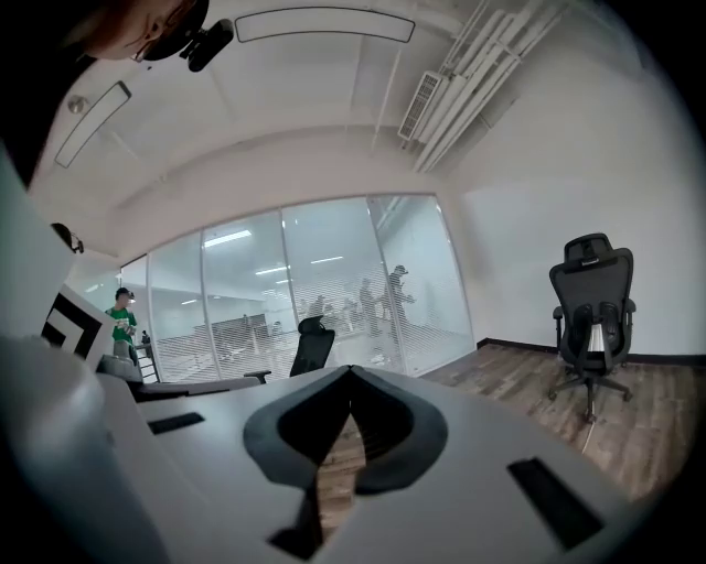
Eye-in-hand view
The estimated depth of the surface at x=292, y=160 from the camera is 188.9 cm.
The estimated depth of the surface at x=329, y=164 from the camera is 196.0 cm.
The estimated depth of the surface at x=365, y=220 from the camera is 196.2 cm.
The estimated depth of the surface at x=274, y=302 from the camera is 170.3 cm.
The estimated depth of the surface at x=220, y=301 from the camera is 160.1 cm.
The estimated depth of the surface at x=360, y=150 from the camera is 206.1 cm.
